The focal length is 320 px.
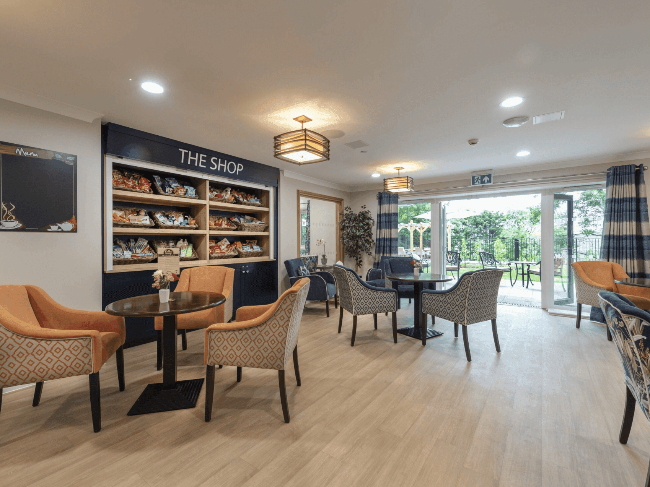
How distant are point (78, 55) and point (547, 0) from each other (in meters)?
2.79

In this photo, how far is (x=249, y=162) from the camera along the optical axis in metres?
4.89

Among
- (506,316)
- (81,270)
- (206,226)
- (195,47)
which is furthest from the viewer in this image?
(506,316)

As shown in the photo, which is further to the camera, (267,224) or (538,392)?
(267,224)

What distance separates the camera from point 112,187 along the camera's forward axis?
3386 mm

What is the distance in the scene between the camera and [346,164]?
515 centimetres

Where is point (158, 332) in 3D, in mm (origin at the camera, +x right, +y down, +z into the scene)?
(-1616, 862, 3000)

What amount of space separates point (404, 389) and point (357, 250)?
4.64m

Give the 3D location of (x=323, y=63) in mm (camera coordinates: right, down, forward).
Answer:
(-12, -1245, 2165)

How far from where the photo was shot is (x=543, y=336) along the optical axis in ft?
13.5

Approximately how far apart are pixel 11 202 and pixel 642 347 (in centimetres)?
433

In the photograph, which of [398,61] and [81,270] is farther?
[81,270]

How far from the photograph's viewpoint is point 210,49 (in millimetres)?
1985

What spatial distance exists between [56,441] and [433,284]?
4.67 m

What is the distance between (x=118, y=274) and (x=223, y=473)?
102 inches

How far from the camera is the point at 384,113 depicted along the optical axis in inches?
121

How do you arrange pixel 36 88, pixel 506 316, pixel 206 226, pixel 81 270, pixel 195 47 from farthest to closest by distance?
pixel 506 316 > pixel 206 226 > pixel 81 270 > pixel 36 88 > pixel 195 47

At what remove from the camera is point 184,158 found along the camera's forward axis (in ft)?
13.1

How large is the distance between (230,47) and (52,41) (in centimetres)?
108

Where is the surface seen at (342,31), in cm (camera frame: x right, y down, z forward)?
(10, -124, 184)

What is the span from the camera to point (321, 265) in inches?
250

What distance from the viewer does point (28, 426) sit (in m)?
2.03

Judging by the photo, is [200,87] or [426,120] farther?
[426,120]
